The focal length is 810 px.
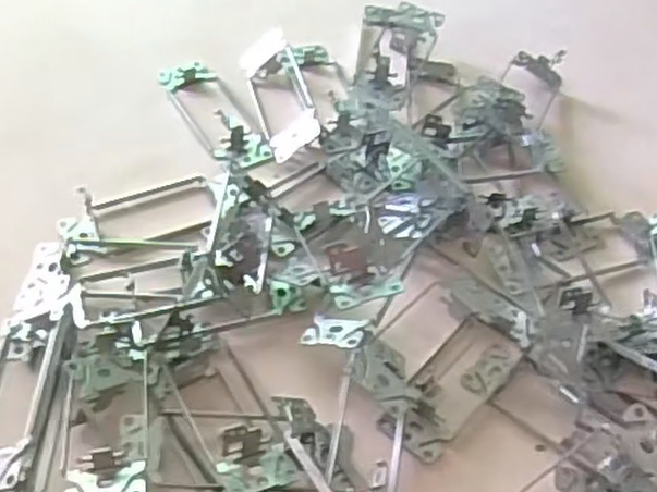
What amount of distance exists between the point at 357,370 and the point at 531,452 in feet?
0.303

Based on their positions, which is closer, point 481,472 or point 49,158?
point 481,472

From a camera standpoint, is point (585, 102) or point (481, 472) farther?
point (585, 102)

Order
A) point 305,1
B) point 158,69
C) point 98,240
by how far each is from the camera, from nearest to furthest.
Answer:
point 98,240
point 158,69
point 305,1

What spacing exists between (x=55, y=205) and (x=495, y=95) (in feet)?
0.914

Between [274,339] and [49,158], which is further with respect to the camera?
[49,158]

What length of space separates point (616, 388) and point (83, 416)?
259 mm

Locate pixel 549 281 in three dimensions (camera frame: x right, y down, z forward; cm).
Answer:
(11.8, 1.9, 44.0)

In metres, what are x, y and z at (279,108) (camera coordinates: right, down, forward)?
(-0.032, -0.090, 0.529)

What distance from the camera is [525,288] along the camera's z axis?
1.436 ft

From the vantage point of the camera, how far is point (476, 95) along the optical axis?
0.525 metres

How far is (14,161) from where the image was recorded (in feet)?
1.598

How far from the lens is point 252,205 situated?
45.5 centimetres

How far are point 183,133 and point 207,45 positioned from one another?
8.7 cm

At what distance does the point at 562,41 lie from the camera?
1.953ft

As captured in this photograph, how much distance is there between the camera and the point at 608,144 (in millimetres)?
529

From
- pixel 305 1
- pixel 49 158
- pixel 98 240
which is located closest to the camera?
pixel 98 240

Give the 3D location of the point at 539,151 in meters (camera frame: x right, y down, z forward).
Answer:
(0.126, -0.056, 0.493)

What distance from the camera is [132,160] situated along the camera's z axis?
0.493 meters

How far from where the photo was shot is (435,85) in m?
0.550

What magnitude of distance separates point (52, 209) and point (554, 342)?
0.286 meters

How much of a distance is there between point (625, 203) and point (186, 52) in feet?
0.980

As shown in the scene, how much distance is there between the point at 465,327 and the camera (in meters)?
0.423
